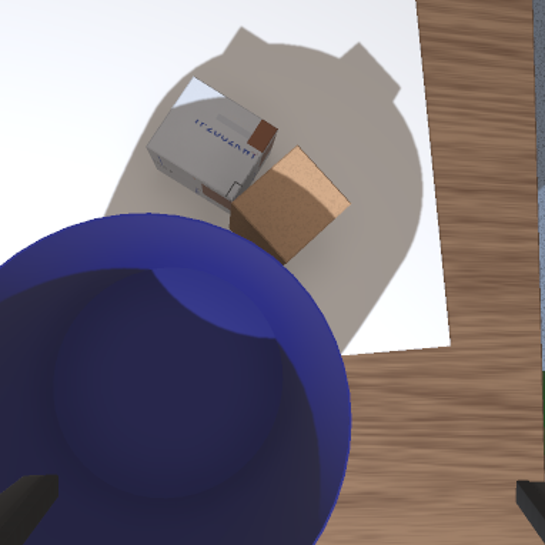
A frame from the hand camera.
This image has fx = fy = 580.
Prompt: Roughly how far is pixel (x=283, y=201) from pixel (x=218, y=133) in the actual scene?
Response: 3 in.

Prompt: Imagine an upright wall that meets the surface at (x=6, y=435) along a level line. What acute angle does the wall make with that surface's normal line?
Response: 82°.

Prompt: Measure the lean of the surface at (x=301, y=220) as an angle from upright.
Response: 90°.

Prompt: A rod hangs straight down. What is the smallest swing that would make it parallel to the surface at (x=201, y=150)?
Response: 90°.

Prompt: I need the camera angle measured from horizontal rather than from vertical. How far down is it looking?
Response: 84°.

